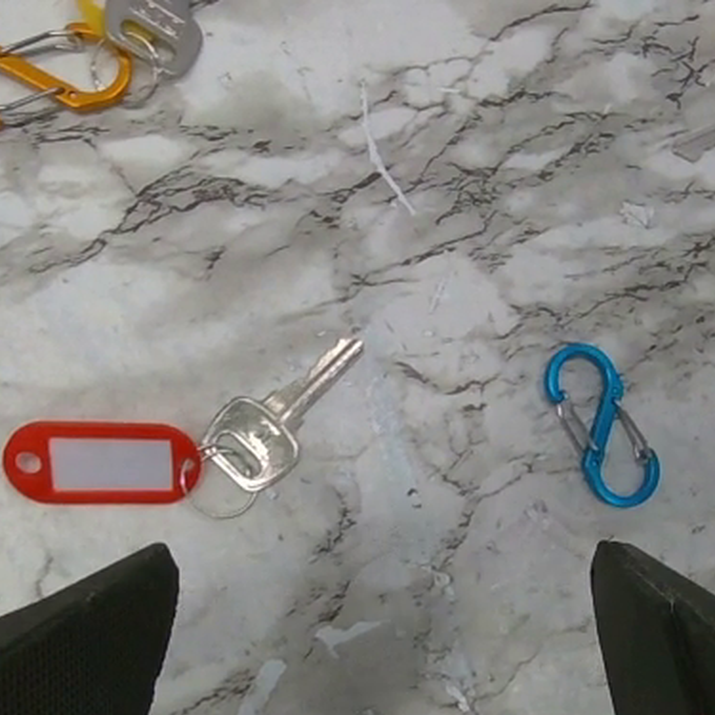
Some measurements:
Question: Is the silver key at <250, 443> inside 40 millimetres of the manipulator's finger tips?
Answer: no

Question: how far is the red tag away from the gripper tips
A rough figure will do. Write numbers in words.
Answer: ninety-eight millimetres

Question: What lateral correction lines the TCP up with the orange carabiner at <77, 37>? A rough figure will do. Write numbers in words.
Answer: left eighty-six millimetres

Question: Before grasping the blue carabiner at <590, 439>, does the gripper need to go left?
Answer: no

